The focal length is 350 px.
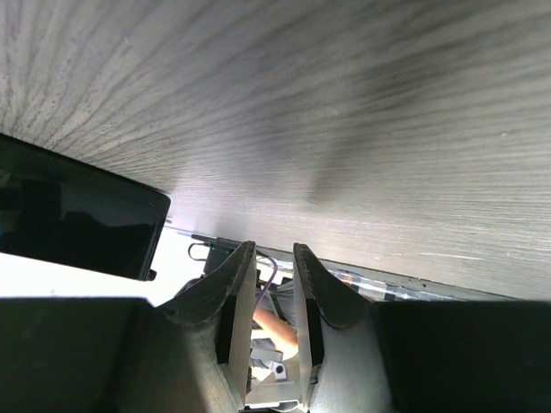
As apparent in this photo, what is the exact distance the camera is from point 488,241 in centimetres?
11.4

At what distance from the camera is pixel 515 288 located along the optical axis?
214 mm

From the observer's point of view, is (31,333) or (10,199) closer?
(31,333)

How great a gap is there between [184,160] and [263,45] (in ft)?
0.255

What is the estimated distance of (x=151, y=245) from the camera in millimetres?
194

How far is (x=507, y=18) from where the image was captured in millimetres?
31

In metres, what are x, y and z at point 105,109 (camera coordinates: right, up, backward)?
(-0.041, 0.024, -0.086)

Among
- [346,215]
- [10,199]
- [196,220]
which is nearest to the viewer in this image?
[346,215]

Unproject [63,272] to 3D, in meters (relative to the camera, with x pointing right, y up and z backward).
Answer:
(-0.474, -0.147, -0.783)

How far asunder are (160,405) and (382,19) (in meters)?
0.052

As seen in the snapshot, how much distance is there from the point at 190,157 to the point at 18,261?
812 mm

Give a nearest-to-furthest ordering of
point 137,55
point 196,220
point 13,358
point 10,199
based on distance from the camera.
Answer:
point 13,358 < point 137,55 < point 10,199 < point 196,220

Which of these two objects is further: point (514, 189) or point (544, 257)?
point (544, 257)

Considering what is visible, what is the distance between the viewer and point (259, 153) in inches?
3.49

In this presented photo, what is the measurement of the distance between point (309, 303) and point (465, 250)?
0.280 feet

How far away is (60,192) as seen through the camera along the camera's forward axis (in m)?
0.170

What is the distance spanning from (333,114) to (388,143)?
12mm

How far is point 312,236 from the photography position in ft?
0.749

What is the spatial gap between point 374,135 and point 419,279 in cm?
33.1

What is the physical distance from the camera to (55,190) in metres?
0.169

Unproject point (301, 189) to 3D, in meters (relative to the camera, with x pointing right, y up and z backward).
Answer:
(0.008, 0.005, -0.113)

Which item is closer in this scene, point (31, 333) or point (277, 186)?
point (31, 333)

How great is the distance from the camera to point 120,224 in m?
0.185
